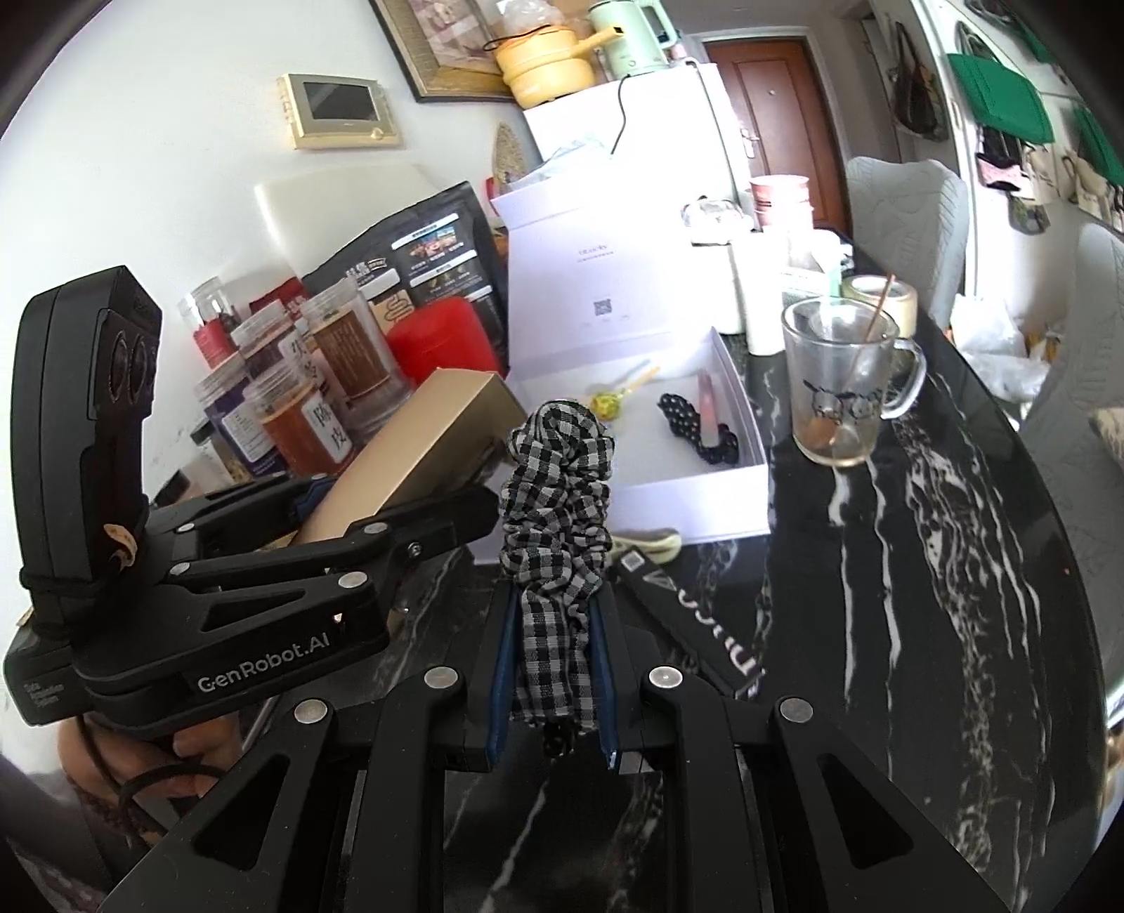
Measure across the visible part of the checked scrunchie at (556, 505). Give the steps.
True span ≈ 2.9 cm
Edges: (500, 564), (607, 567)
Apparent span = √((607 − 500)² + (567 − 564)²) = 107 px
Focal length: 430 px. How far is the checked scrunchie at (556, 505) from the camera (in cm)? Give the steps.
Depth = focal length × true span / apparent span = 430 × 2.9 / 107 = 11.7 cm
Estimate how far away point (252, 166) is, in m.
0.35
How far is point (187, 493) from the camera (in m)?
0.31
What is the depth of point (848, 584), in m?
0.21
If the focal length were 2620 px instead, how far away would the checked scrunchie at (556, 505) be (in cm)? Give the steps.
Depth = focal length × true span / apparent span = 2620 × 2.9 / 107 = 71.0 cm
